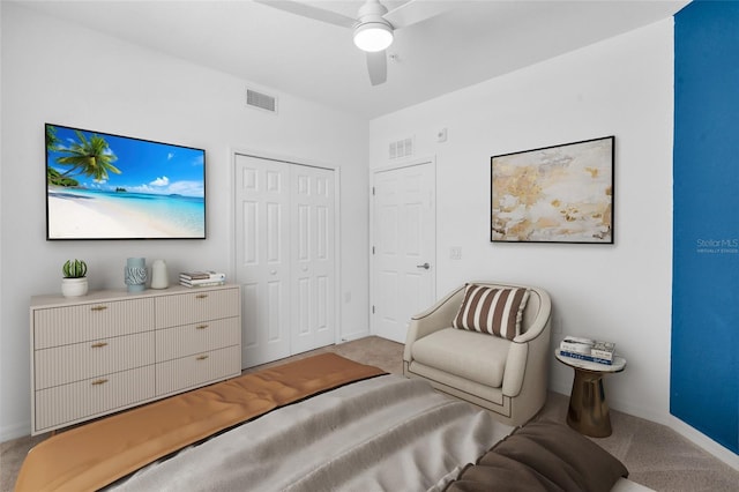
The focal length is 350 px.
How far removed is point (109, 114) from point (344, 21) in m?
1.97

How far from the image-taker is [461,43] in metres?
2.74

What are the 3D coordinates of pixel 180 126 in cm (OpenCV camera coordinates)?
(-161, -102, 302)

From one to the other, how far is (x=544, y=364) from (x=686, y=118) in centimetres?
189

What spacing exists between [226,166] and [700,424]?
3996mm

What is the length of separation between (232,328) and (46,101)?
206cm

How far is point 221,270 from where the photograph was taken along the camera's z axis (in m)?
3.28

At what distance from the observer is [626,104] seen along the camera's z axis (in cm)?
261

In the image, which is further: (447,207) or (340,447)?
(447,207)

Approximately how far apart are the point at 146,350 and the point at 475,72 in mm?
3529

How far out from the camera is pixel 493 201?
3.34 metres

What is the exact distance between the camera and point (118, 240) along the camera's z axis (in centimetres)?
270

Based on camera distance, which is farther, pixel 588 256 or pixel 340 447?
pixel 588 256

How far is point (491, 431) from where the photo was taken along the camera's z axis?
1.35m

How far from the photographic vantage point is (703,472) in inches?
75.9

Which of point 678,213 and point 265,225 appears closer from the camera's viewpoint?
point 678,213

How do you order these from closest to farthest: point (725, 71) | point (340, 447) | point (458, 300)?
point (340, 447)
point (725, 71)
point (458, 300)

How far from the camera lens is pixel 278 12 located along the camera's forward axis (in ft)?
7.67

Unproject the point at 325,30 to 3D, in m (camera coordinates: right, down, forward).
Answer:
(-0.32, -1.56, 2.56)

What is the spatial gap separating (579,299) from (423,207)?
1783 mm

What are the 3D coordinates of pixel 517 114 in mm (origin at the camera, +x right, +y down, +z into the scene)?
(1343, -1186, 3205)

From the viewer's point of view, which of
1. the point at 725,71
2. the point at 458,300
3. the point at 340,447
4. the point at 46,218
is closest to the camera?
the point at 340,447

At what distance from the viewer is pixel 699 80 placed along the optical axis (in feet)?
7.22
